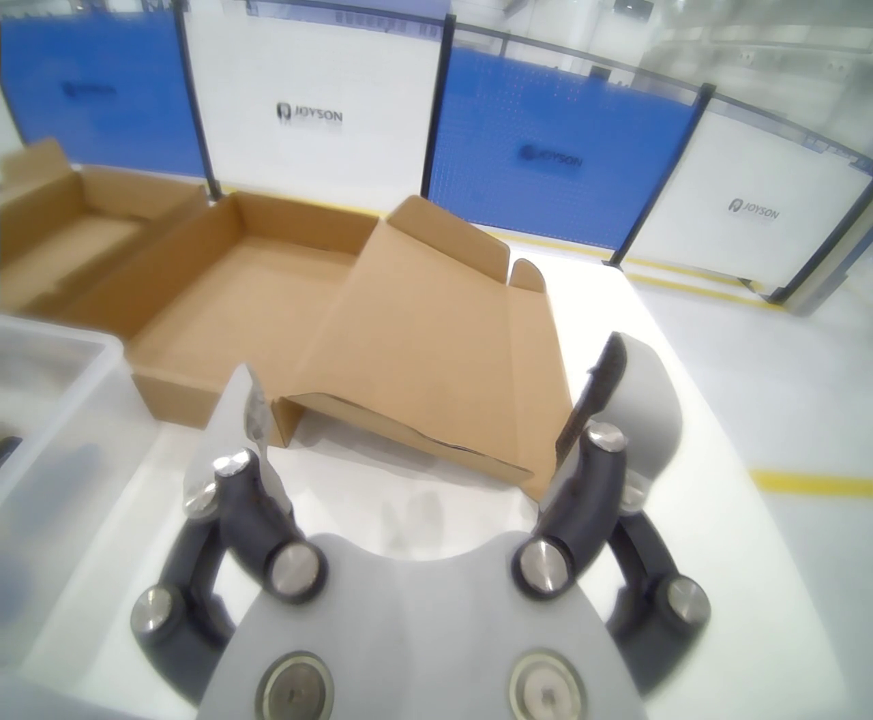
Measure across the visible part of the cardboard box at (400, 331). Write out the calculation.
Real size ≈ 48.7 cm
Edges: (114, 271), (562, 365)
Apparent size = √((562 - 114)² + (365 - 271)²) = 458 px
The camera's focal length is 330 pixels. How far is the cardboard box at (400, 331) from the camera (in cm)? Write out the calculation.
Distance = focal length · real size / apparent size = 330 · 48.7 / 458 = 35.1 cm
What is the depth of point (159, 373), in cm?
23.2
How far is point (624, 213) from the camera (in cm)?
232.3
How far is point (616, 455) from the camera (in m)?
0.077
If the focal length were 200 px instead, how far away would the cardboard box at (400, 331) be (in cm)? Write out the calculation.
Distance = focal length · real size / apparent size = 200 · 48.7 / 458 = 21.3 cm
